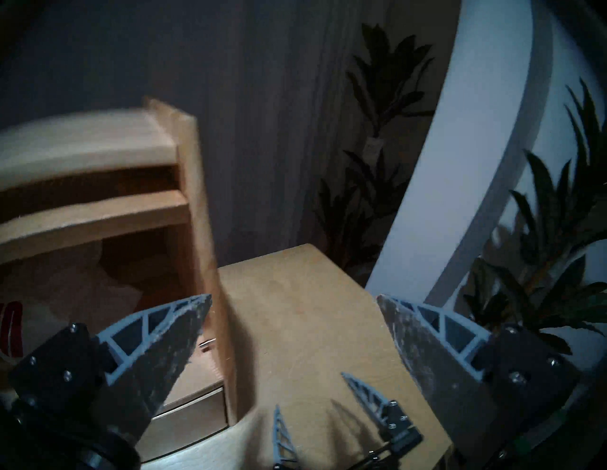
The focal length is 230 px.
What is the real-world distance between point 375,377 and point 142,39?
1.161 metres

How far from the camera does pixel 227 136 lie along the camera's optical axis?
0.938m

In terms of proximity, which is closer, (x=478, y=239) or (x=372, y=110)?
(x=478, y=239)

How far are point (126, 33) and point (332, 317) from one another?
1.078m

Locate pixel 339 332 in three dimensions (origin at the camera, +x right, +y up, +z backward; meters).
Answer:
(0.088, -0.216, -0.492)

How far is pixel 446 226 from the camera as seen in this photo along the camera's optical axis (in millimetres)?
632

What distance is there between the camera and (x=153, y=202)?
0.503 ft

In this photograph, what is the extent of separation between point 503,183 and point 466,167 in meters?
0.217

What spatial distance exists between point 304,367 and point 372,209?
1.034 metres

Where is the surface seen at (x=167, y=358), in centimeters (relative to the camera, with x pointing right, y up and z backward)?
(-4.5, -4.3, -7.2)

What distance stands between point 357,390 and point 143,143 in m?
0.310

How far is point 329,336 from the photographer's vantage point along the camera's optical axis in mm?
479

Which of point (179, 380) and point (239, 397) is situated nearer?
point (179, 380)

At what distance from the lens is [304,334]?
0.475 metres

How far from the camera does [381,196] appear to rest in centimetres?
120.6

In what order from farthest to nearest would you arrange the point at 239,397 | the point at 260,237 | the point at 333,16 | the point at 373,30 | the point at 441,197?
the point at 260,237
the point at 333,16
the point at 373,30
the point at 441,197
the point at 239,397

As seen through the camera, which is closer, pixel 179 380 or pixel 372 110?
pixel 179 380

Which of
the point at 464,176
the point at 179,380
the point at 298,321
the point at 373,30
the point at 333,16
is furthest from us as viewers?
the point at 333,16

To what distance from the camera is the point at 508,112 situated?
0.430 m

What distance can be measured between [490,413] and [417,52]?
1227 mm

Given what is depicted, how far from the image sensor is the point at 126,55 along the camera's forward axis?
60.5cm

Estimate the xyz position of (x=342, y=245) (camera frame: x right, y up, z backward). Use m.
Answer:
(0.261, -0.071, -1.388)

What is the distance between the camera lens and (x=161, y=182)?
17.9 centimetres
